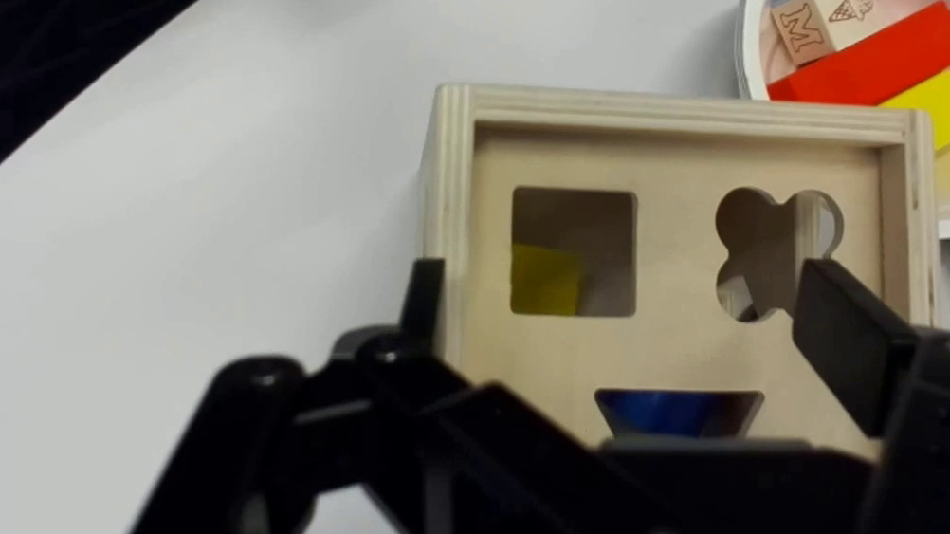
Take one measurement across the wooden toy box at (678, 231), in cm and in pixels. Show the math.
Physical size ≈ 7.6 cm
Edges: (669, 389), (686, 99)
Size in pixels = √((686 - 669)² + (389 - 99)²) = 290 px
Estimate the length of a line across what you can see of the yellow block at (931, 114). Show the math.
Physical size ≈ 2.9 cm
Edges: (916, 85), (947, 145)
Size in pixels = √((947 - 916)² + (145 - 85)²) = 68 px
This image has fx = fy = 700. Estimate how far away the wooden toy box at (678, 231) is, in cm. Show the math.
Depth = focal length · physical size / size in pixels = 700 · 7.6 / 290 = 18.3 cm
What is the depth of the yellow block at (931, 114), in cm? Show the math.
Depth = focal length · physical size / size in pixels = 700 · 2.9 / 68 = 29.9 cm
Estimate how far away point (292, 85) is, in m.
0.31
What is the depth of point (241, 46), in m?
0.31
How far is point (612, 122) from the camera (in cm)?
17.6
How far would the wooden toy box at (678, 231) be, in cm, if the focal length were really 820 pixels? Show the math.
Depth = focal length · physical size / size in pixels = 820 · 7.6 / 290 = 21.5 cm
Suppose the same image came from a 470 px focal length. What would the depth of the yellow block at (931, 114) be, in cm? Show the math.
Depth = focal length · physical size / size in pixels = 470 · 2.9 / 68 = 20.0 cm
